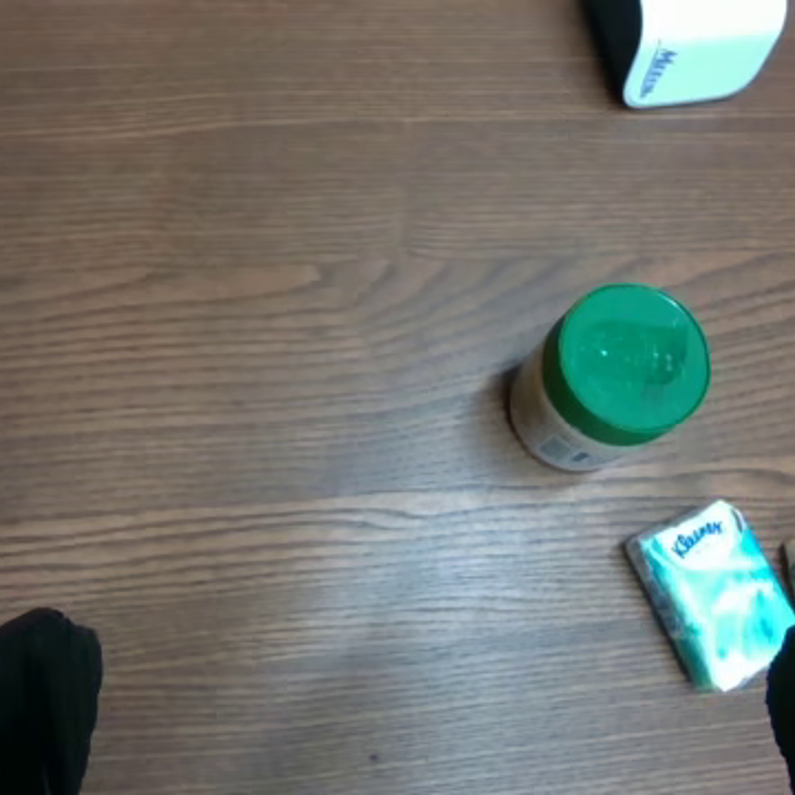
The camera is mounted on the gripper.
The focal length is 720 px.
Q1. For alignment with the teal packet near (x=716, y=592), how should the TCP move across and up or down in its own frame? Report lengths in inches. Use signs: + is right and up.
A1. 5.1, -5.9

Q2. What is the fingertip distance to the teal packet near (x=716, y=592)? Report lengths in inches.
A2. 10.6

